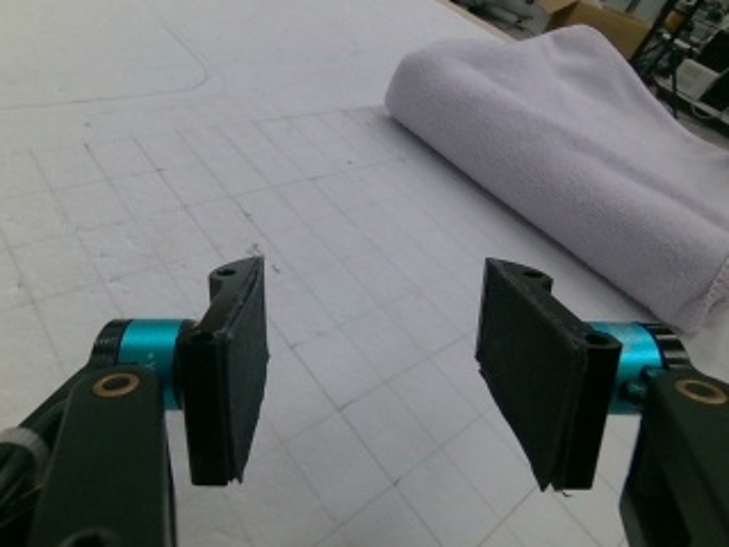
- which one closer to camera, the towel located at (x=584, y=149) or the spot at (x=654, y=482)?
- the spot at (x=654, y=482)
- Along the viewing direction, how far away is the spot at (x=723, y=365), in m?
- about 0.221 m
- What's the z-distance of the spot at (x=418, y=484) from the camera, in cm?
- about 13.5 cm
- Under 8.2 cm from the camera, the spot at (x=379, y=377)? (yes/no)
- no
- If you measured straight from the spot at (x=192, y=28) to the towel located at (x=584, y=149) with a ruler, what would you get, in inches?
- about 9.2 in
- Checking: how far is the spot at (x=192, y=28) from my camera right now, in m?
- about 0.294 m
